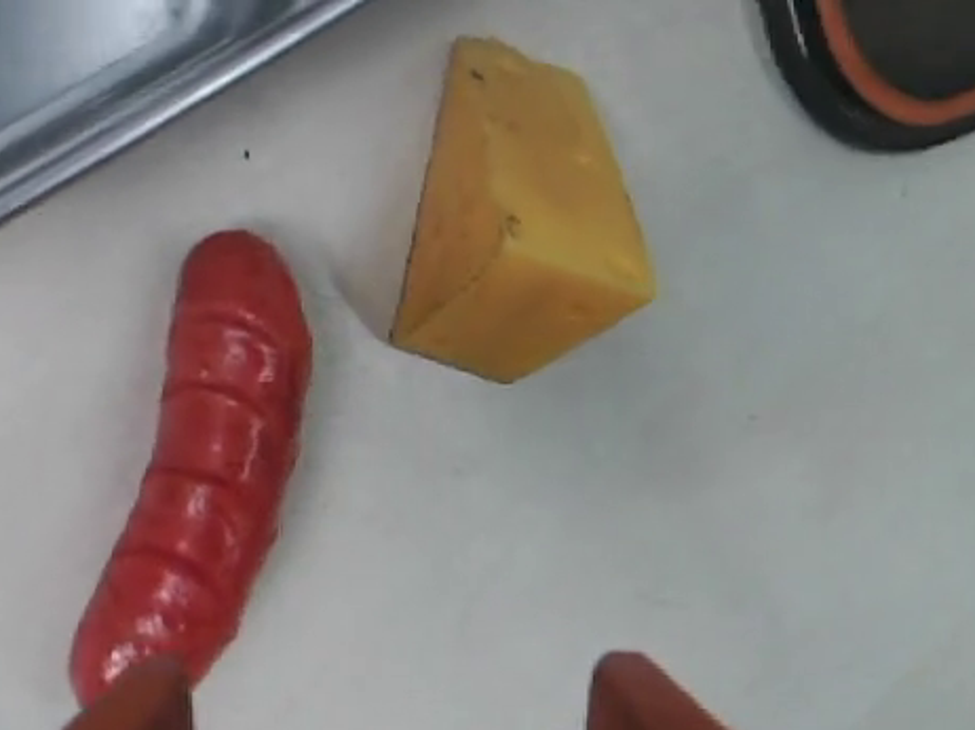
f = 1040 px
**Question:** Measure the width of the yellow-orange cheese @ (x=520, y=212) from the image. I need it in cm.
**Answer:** About 4.9 cm

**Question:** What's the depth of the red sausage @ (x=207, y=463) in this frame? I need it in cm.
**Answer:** About 18.5 cm

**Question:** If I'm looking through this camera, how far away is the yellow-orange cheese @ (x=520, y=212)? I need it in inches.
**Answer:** About 7.5 in

